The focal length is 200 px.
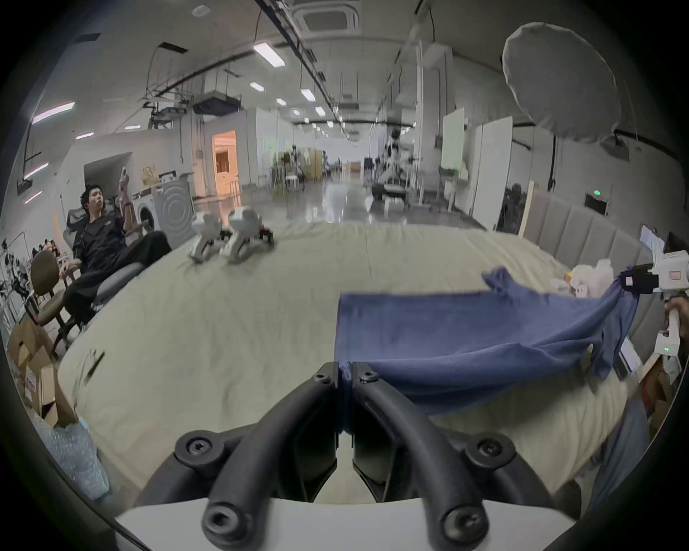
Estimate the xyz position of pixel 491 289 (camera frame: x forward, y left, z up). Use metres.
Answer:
(0.500, -0.434, -0.039)

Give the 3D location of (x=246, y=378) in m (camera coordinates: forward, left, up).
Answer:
(0.281, 0.161, -0.167)

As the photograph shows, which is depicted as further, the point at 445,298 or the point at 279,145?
the point at 279,145

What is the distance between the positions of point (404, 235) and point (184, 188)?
8.216 feet

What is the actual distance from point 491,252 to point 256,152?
269.42 inches

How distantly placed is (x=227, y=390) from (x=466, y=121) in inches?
190.80

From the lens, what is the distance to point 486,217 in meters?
2.565

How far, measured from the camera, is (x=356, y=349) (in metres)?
0.337

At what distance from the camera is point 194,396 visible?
232 mm

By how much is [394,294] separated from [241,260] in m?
0.517

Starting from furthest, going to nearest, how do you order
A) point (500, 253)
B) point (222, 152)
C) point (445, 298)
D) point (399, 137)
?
1. point (222, 152)
2. point (399, 137)
3. point (500, 253)
4. point (445, 298)

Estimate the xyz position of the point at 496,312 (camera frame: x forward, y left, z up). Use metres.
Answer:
(0.410, -0.377, -0.092)

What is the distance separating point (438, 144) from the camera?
14.239 ft

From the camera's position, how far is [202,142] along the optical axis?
4.827m

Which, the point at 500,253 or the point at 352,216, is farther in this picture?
the point at 352,216

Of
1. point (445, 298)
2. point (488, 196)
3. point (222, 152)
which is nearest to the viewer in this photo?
point (445, 298)

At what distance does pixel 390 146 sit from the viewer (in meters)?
3.309

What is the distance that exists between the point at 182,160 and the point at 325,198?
17.308ft

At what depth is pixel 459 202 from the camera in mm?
3535

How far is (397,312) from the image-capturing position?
422mm

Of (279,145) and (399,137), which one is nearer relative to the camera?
(399,137)

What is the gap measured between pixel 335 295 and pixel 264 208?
389.0cm

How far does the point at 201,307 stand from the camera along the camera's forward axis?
1.399 feet
